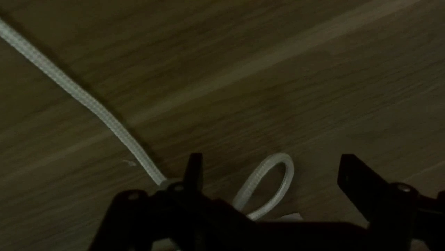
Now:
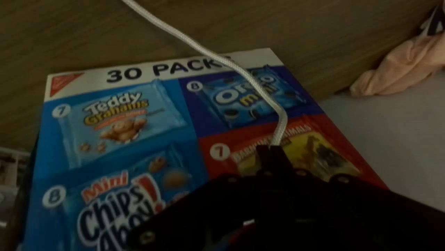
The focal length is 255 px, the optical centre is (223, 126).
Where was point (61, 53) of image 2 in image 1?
out of view
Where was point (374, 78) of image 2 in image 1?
out of view
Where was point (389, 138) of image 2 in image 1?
out of view
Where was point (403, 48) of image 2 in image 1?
out of view
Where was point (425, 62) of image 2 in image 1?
out of view
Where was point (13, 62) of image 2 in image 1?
out of view
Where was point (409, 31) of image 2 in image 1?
out of view
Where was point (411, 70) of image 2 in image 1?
out of view
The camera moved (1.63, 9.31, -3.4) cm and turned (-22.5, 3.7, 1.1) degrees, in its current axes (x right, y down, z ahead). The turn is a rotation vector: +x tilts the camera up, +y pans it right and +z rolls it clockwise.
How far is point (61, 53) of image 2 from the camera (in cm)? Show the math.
Match in image 1: out of view, so can't triangulate
Depth by eye ≈ 23.9 cm
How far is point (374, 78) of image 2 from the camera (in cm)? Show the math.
Match in image 1: out of view, so can't triangulate
Depth by eye ≈ 38.3 cm
